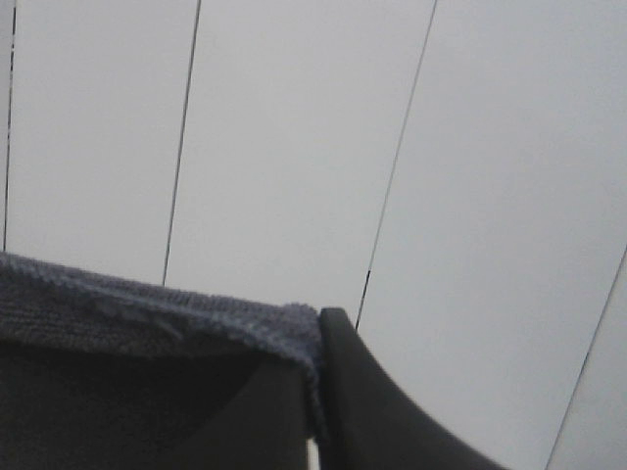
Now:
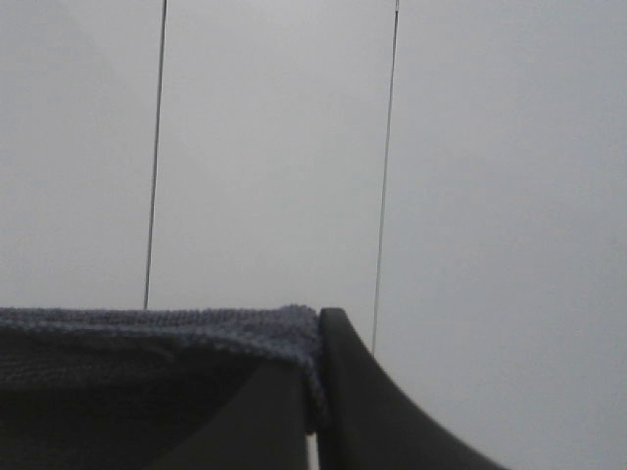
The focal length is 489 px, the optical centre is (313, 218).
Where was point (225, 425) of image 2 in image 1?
on the gripper
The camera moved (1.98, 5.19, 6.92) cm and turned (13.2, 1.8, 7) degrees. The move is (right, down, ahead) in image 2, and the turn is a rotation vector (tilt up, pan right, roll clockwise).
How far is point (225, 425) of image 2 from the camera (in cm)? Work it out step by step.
Match in image 1: it moves with the camera, so can't triangulate
Depth by eye ≈ 6.8 cm
